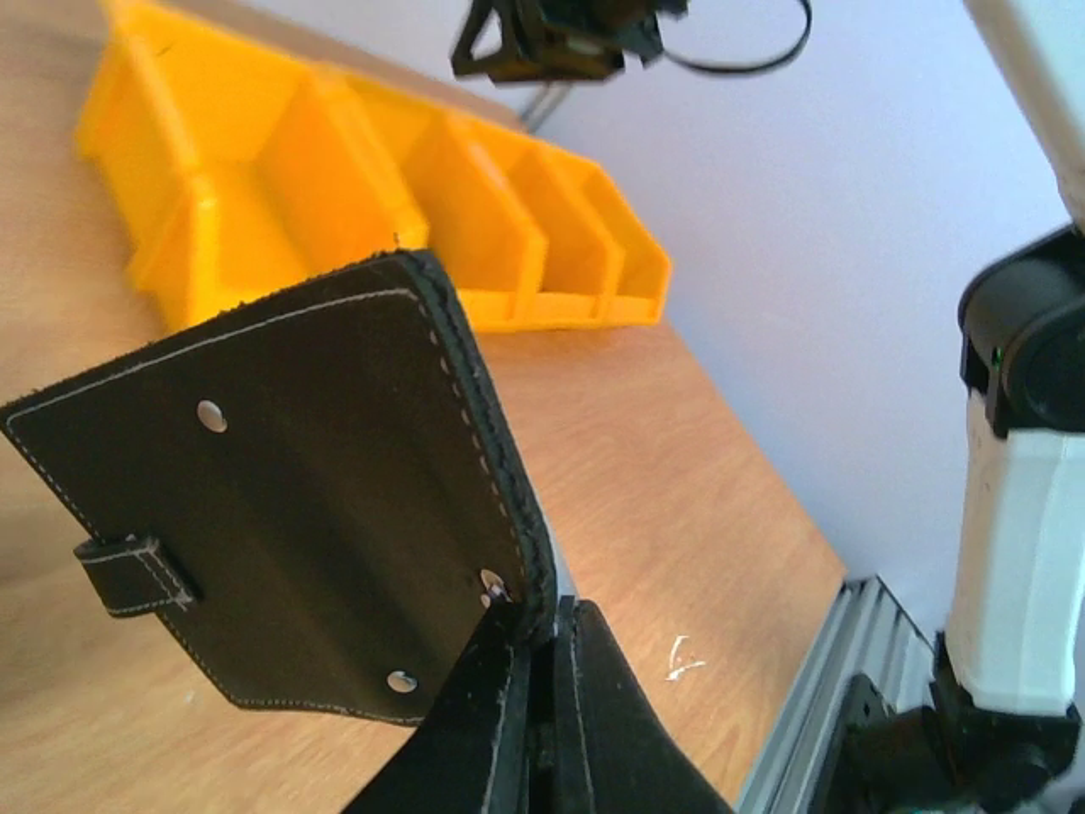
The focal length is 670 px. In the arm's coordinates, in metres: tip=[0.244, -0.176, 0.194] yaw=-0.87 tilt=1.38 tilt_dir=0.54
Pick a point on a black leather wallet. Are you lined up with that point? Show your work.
Black leather wallet: at (292, 479)
Spot straight below the gripper: below the picture
Error right in the picture ≈ -0.036 m
Error up in the picture ≈ 0.026 m
Picture right, in the arm's axes = (cos(yaw), sin(yaw)) = (cos(-0.87), sin(-0.87)) = (0.645, -0.764)
Picture up, in the arm's axes = (-sin(yaw), cos(yaw)) = (0.764, 0.645)
Move = error right × picture right + error up × picture up = -0.036 × (0.645, -0.764) + 0.026 × (0.764, 0.645) = (-0.003, 0.044) m
New position = tip + move = (0.244, -0.176) + (-0.003, 0.044) = (0.241, -0.132) m
Length of the move = √((-0.003)² + 0.044²) = 0.044 m
Lined up (within 0.02 m)? 0.044 ≥ 0.02, so no
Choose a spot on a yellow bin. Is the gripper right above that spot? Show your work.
Yellow bin: at (261, 168)
Spot straight below the gripper: below the picture
Error right in the picture ≈ -0.096 m
Error up in the picture ≈ 0.366 m
Picture right, in the arm's axes = (cos(yaw), sin(yaw)) = (cos(-0.87), sin(-0.87)) = (0.645, -0.764)
Picture up, in the arm's axes = (-sin(yaw), cos(yaw)) = (0.764, 0.645)
Move = error right × picture right + error up × picture up = -0.096 × (0.645, -0.764) + 0.366 × (0.764, 0.645) = (0.218, 0.309) m
New position = tip + move = (0.244, -0.176) + (0.218, 0.309) = (0.462, 0.133) m
Length of the move = √(0.218² + 0.309²) = 0.378 m
Lined up (within 0.02 m)? 0.378 ≥ 0.02, so no
